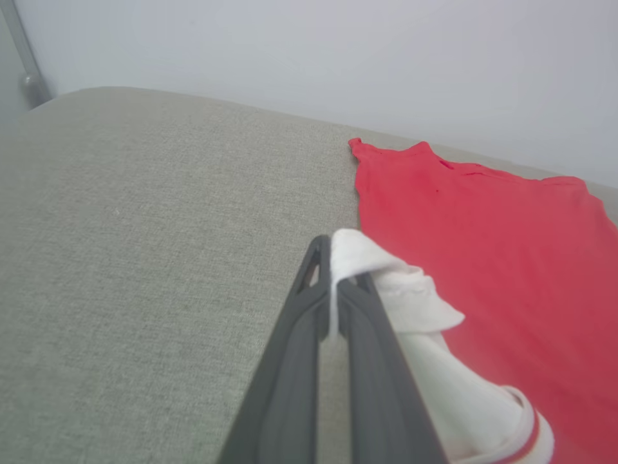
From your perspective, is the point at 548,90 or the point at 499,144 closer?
the point at 548,90

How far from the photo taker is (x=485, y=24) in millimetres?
479

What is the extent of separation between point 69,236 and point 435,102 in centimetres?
59.4

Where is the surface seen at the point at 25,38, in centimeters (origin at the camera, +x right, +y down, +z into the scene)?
(-55.4, -37.7, 62.6)

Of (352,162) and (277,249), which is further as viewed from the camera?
(352,162)

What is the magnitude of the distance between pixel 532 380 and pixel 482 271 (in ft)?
0.304

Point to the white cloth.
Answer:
[385,284]

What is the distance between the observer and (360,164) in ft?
1.147

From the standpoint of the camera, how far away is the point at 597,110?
1.750 ft

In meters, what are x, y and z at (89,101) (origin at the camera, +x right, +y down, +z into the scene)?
(-0.271, -0.162, 0.406)

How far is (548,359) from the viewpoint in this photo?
0.677ft

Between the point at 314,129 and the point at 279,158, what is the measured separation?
96mm

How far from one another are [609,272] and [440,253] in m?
0.182

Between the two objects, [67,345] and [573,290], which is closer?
[67,345]

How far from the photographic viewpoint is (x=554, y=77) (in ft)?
1.675

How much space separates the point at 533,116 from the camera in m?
0.564

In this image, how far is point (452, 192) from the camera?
335 millimetres

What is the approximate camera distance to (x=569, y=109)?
1.780 feet
